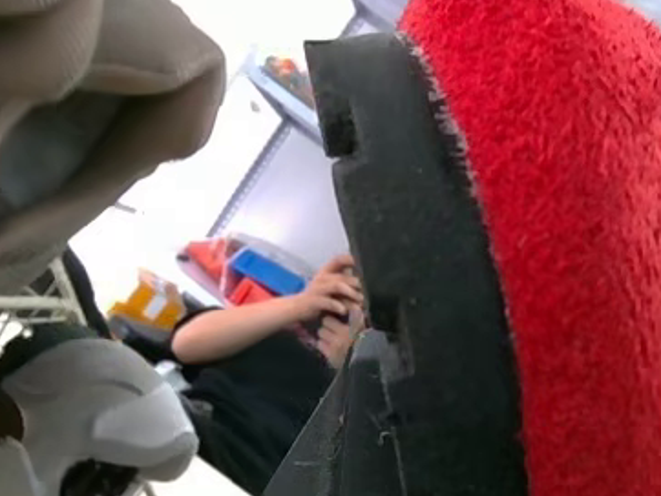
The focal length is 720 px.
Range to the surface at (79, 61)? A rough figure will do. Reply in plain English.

17 cm from the camera.

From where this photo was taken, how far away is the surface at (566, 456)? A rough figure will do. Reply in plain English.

Its depth is about 5 cm.

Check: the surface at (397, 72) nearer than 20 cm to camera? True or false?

true

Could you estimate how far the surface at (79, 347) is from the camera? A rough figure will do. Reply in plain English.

23 cm or so.

